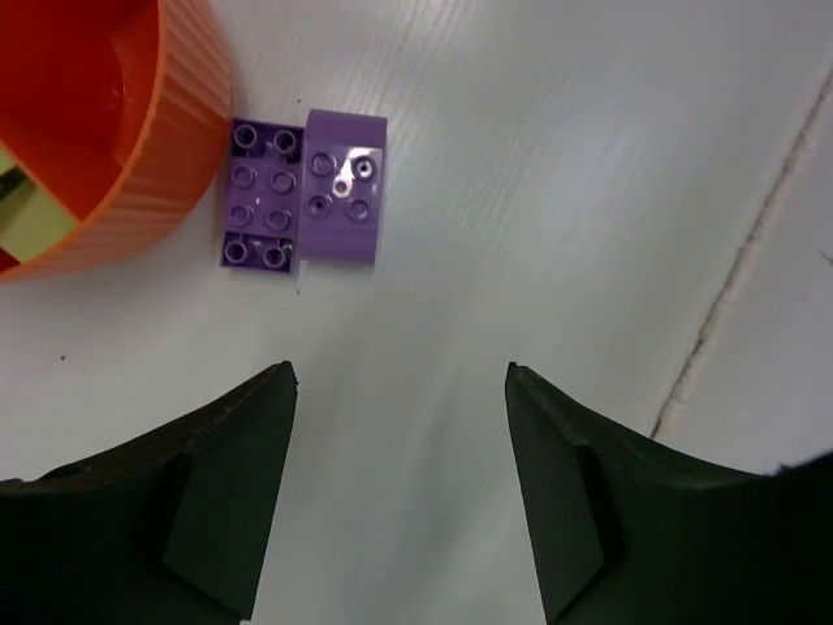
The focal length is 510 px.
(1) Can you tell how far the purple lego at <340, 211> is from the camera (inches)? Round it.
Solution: 8
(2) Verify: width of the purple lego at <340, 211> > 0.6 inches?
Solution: yes
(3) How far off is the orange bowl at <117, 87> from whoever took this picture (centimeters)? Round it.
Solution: 19
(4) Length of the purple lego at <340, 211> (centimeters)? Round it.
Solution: 6
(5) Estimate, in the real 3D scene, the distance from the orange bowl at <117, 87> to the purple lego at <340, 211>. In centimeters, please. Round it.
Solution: 10
